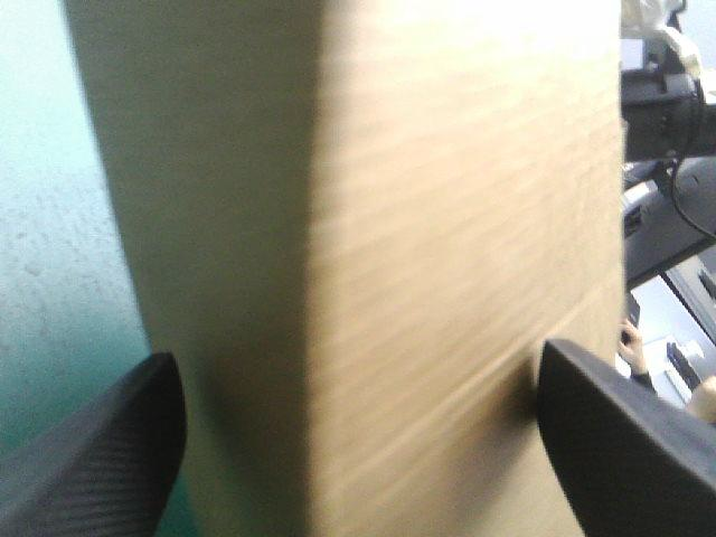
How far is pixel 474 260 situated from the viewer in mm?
104

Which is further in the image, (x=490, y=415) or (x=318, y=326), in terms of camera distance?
(x=490, y=415)

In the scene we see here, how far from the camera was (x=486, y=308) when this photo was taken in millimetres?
108

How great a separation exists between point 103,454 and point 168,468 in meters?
0.027

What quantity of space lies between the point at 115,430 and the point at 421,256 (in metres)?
0.057

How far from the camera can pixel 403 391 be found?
9.5cm

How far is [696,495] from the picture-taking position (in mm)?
68

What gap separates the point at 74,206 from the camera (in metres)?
0.411

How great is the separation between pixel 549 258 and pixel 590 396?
0.039 m

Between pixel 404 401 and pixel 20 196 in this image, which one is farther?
pixel 20 196

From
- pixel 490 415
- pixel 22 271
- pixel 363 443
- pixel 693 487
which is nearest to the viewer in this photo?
pixel 693 487

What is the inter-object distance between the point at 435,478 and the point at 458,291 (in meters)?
0.035

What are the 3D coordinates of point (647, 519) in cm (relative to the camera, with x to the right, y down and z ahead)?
(4.2, 4.0, 8.0)

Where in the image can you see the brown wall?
[369,223]

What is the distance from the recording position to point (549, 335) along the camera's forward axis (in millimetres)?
129

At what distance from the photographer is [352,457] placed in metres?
0.090

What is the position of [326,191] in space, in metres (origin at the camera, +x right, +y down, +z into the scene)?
(-0.004, -0.007, 0.080)

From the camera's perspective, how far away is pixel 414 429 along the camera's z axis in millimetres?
97
